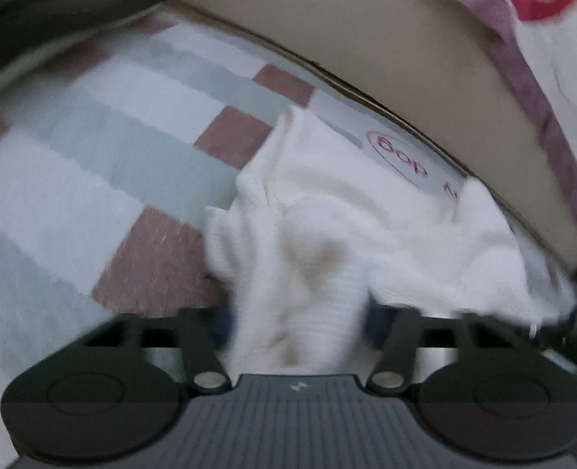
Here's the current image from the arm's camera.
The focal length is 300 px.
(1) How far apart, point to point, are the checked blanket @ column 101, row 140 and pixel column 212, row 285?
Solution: 14.0 centimetres
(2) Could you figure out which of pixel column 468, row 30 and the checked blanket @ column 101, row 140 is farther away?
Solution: pixel column 468, row 30
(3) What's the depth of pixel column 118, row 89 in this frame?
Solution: 22.3 centimetres
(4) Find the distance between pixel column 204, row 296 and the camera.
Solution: 17.3 centimetres
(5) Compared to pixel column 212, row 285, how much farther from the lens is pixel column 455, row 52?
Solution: 14.2 centimetres
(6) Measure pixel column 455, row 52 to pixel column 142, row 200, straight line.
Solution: 42.3 centimetres
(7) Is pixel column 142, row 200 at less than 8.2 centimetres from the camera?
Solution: no
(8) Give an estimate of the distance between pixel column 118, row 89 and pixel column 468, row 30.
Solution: 42.9 centimetres
